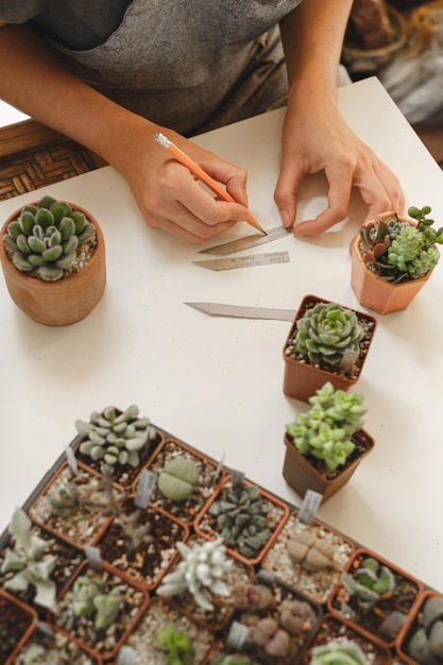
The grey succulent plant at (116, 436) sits 83 cm from the camera.
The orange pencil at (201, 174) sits 96 cm from the camera.
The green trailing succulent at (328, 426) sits 80 cm from the camera.
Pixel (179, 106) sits 112 cm from the camera.
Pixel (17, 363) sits 93 cm from the camera.
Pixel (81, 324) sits 95 cm from the camera.
